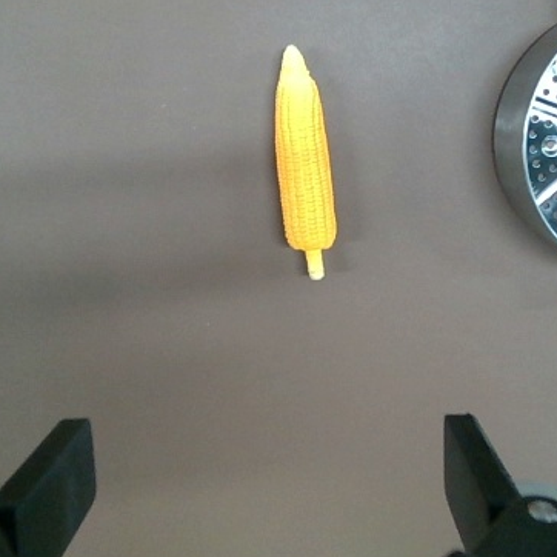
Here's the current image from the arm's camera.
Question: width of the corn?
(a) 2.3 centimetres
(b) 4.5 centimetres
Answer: (b) 4.5 centimetres

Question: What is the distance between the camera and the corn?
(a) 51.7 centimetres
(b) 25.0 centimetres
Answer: (a) 51.7 centimetres

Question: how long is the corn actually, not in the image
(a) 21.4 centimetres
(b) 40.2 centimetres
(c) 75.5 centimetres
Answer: (a) 21.4 centimetres

